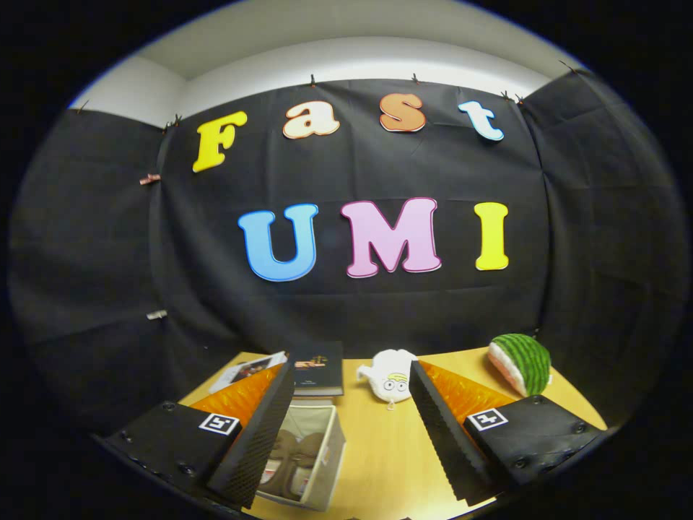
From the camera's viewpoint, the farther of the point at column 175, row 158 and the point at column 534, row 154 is the point at column 175, row 158.
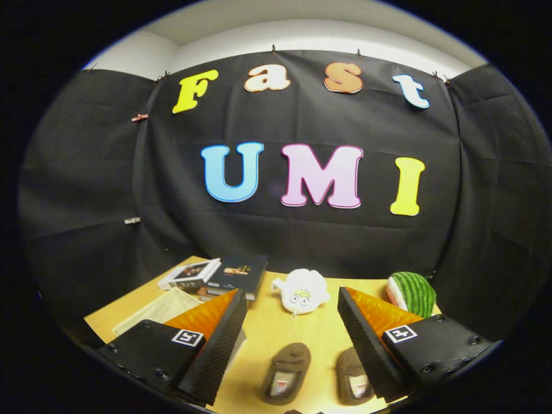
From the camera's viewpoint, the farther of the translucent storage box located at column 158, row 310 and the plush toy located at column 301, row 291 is the plush toy.
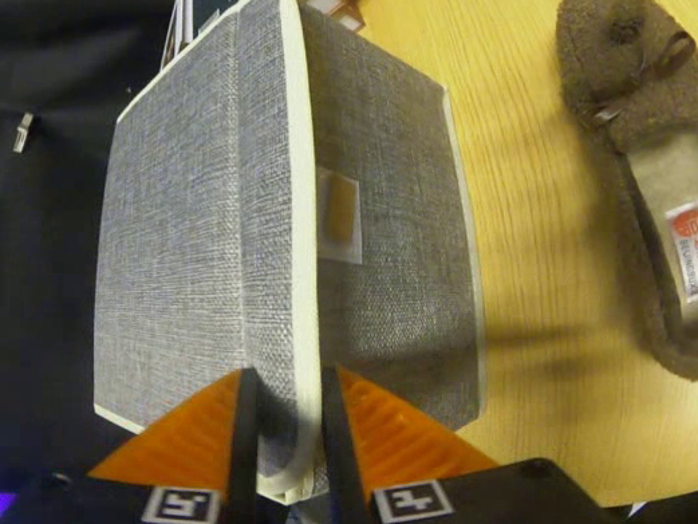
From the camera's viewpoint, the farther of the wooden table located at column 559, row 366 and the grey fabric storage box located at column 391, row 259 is the wooden table.
